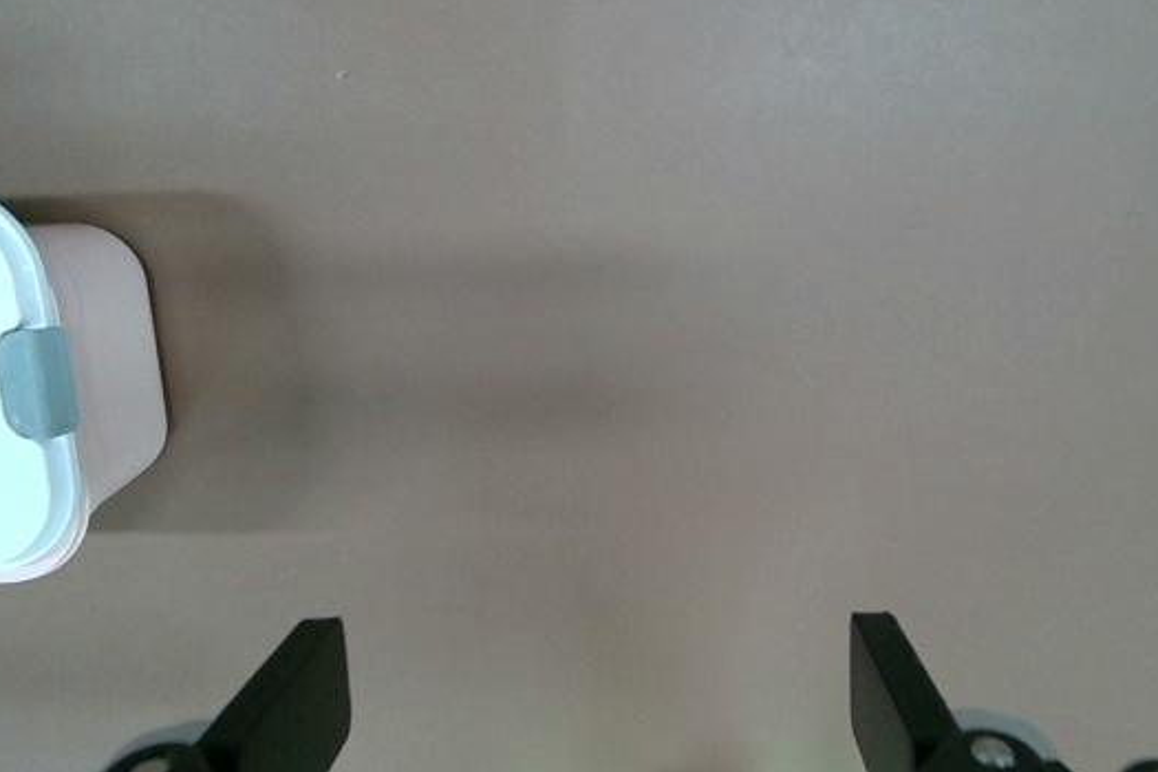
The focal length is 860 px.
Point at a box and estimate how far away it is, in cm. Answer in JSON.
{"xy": [36, 382], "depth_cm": 49.5}
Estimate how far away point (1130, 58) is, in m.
0.57
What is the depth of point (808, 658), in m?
0.68
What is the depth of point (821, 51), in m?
0.58
